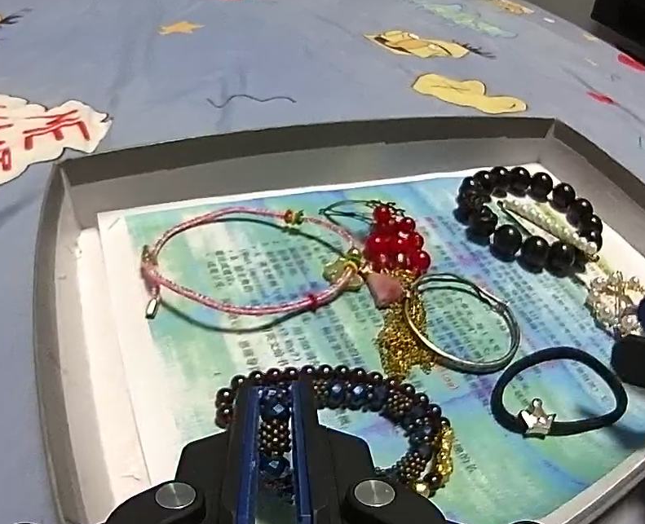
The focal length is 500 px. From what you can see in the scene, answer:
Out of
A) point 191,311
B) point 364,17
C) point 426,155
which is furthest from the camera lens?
point 364,17

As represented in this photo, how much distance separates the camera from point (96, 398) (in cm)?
14.1

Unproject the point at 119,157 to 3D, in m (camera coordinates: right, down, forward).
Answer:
(-0.084, -0.044, 0.194)

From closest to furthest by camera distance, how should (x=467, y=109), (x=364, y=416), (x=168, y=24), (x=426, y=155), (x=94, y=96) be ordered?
(x=364, y=416), (x=426, y=155), (x=94, y=96), (x=467, y=109), (x=168, y=24)

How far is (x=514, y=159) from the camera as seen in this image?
0.295 metres

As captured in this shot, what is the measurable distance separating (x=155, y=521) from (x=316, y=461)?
0.032m

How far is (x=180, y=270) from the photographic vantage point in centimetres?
18.9

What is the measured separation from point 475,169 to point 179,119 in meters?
0.178

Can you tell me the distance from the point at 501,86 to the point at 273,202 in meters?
0.314

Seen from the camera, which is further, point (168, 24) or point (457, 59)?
point (457, 59)

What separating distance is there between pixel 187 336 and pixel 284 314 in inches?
1.42

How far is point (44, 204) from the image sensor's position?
0.524 ft

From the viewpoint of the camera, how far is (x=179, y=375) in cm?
15.4

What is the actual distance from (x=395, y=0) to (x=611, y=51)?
0.433 meters

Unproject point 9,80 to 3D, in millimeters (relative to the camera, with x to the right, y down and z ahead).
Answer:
(-230, -139, 304)

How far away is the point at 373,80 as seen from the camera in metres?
0.380

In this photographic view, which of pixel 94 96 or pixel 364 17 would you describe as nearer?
pixel 94 96

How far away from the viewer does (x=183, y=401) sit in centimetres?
14.7

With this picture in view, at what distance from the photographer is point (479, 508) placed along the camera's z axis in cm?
13.1

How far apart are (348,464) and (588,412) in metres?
0.127

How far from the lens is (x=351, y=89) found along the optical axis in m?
0.358

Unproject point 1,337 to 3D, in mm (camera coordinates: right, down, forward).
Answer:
(-113, 26, 149)

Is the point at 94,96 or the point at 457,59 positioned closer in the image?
the point at 94,96
